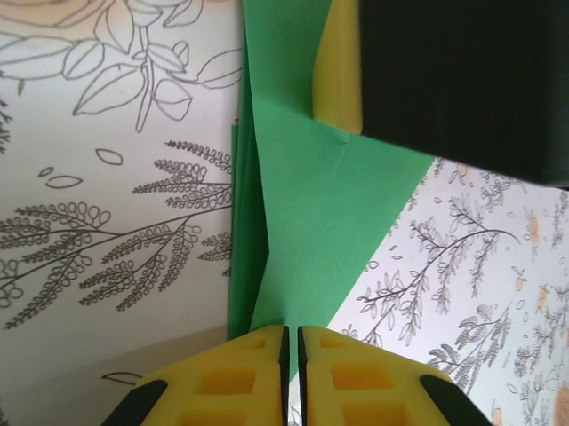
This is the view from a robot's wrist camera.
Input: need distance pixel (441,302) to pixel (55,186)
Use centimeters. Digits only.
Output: 14.8
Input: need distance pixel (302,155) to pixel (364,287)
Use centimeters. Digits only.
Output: 5.3
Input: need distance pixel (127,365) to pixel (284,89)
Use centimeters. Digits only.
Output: 8.0
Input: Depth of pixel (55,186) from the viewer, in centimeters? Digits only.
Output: 6.9
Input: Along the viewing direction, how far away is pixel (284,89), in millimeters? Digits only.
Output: 98
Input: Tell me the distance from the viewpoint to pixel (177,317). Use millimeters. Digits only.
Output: 83
